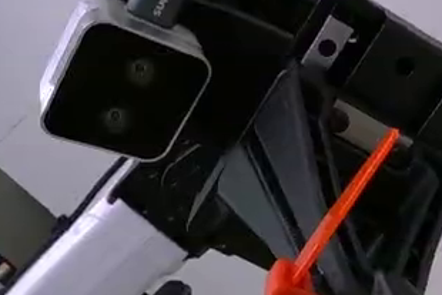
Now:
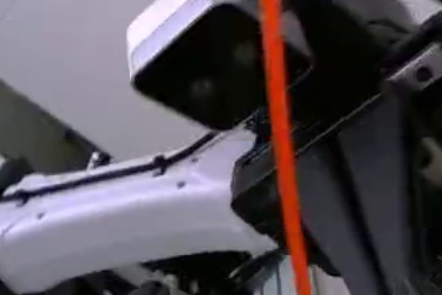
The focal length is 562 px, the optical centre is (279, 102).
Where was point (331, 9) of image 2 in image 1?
moved
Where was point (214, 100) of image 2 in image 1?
moved
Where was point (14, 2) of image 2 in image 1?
[38, 104]
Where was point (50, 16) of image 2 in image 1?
hidden
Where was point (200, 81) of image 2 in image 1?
moved
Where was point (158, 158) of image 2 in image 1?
moved
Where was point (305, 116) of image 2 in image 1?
out of view
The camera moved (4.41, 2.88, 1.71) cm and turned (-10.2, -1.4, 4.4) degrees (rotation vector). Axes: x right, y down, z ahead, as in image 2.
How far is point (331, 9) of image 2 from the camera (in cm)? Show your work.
In image 1: it moved, so can't triangulate
Depth by eye ≈ 17.8 cm
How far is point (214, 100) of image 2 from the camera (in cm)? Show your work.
In image 1: it moved, so can't triangulate
Depth by eye ≈ 16.9 cm
